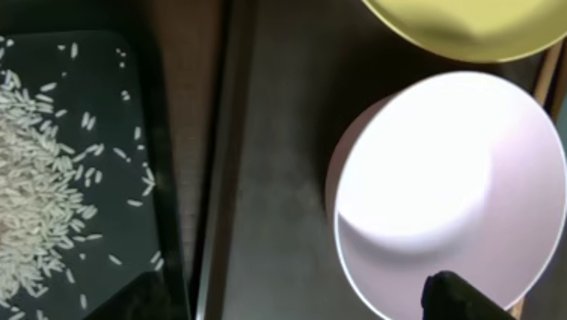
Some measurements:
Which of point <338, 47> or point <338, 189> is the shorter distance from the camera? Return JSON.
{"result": "point <338, 189>"}

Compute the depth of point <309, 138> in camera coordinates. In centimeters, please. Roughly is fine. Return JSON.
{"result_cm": 25}

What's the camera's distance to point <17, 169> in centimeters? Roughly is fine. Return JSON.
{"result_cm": 21}

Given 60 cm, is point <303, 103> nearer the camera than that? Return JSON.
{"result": true}

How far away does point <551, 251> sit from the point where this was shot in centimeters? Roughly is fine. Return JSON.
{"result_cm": 24}

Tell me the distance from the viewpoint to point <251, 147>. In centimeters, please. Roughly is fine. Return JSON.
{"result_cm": 24}

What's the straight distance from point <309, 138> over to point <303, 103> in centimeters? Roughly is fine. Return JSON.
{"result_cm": 2}

